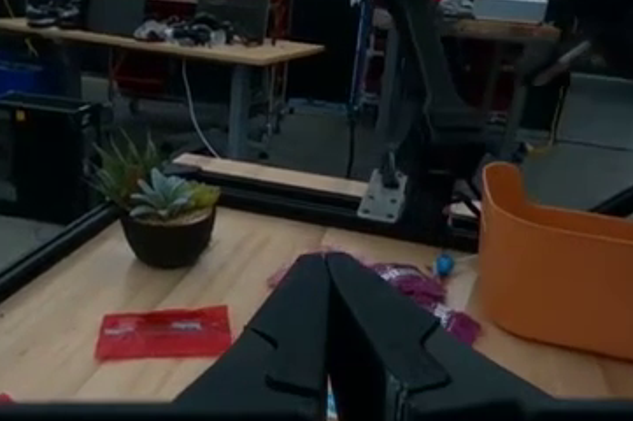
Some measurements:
Q1. Which direction, right or left, would you tug the red packet at (162, 334) to get it farther from the middle of the image? Answer in JSON.
A1. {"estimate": "left"}

Q2. For a grab at the centre of this view, which way would the grab be too far relative to the plant at (130, 162), left or right? Answer in JSON.
A2. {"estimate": "right"}

Q3. Viewing this photo on a small screen that starts at the top and scrolls down, which of the red packet at (162, 334) or the plant at (130, 162) comes into view last? Answer in JSON.
A3. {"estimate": "the red packet"}

Q4. If the picture loses rows of pixels from its top, does the red packet at (162, 334) outlast the plant at (130, 162)? Answer in JSON.
A4. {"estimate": "yes"}

